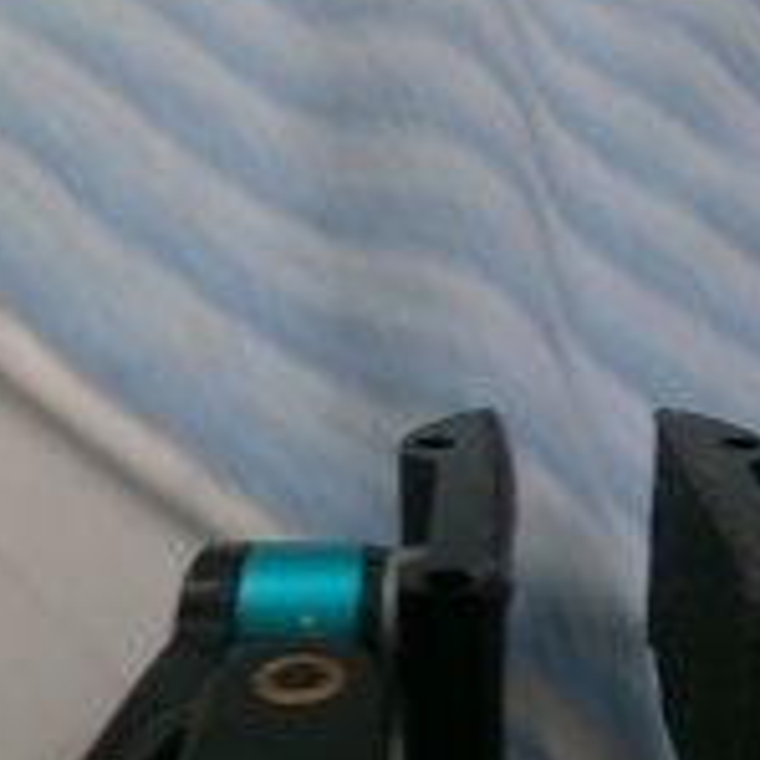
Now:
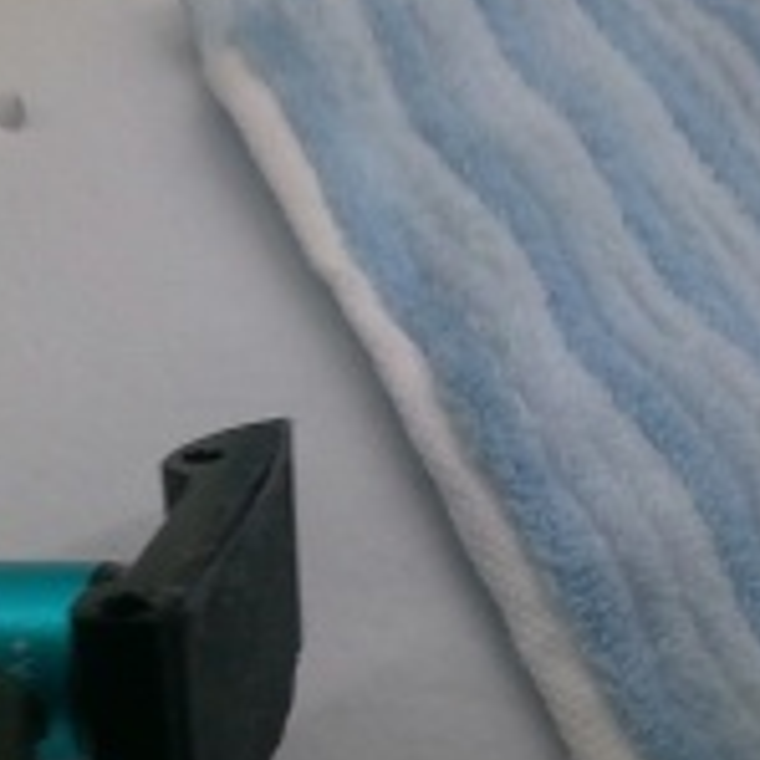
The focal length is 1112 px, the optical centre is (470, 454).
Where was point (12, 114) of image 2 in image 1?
out of view
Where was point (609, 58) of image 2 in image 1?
out of view
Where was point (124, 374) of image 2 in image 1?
out of view
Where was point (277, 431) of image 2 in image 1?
on the gripper
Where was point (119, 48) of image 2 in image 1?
out of view
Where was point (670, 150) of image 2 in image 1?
out of view
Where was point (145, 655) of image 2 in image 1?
on the gripper
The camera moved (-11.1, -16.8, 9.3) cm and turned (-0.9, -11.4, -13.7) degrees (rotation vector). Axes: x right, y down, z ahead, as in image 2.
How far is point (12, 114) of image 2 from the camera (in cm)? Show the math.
Same point in image 1: out of view, so can't triangulate
Depth ≈ 14.9 cm
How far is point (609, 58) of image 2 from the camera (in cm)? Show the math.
Same point in image 1: out of view, so can't triangulate
Depth ≈ 17.7 cm
